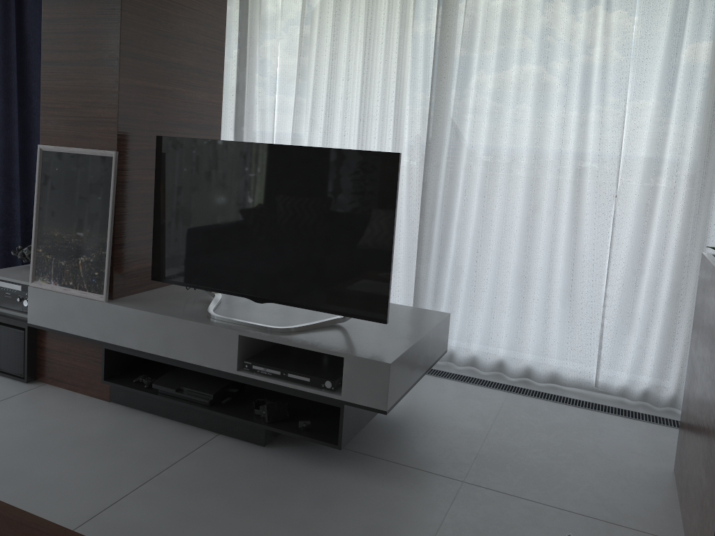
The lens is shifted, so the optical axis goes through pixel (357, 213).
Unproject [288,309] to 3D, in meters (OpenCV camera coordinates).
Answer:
(-0.33, 0.46, 2.97)

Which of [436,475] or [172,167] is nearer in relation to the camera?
[436,475]

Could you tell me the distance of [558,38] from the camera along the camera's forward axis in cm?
347

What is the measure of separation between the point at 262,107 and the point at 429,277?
163cm

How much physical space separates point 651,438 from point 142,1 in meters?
3.20

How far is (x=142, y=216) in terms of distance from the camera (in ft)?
9.98

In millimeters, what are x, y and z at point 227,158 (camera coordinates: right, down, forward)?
(-584, -248, 2783)

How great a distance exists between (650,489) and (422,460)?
36.4 inches

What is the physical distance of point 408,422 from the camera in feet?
9.76

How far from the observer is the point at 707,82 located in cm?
319

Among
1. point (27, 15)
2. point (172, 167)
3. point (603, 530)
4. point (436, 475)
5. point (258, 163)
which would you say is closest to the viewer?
point (603, 530)

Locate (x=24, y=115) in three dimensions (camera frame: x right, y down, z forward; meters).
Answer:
(-2.30, -0.67, 4.26)

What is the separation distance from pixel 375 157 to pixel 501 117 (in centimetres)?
137

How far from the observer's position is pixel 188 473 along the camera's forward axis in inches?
94.1

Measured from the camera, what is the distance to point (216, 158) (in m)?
2.81

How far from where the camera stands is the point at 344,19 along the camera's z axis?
3.99m

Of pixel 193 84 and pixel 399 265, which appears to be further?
pixel 399 265

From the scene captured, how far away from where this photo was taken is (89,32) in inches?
113

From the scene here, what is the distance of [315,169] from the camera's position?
8.56 ft

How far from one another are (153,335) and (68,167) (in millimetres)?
918

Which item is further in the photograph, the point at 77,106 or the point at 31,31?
the point at 31,31

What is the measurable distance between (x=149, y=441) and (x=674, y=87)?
3059mm

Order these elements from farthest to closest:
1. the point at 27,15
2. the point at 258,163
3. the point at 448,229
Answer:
the point at 27,15
the point at 448,229
the point at 258,163
